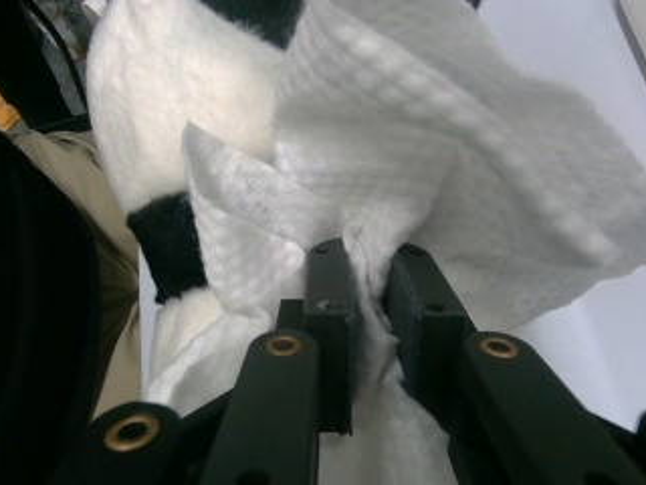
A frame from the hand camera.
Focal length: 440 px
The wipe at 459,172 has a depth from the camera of 0.095 m.
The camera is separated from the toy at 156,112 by 0.158 m.
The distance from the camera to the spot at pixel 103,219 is 0.379 m.
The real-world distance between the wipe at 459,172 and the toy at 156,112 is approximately 0.114 m.
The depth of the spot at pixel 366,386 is 0.088 m.
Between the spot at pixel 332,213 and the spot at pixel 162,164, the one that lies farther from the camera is the spot at pixel 162,164.
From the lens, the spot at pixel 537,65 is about 0.281 m away.
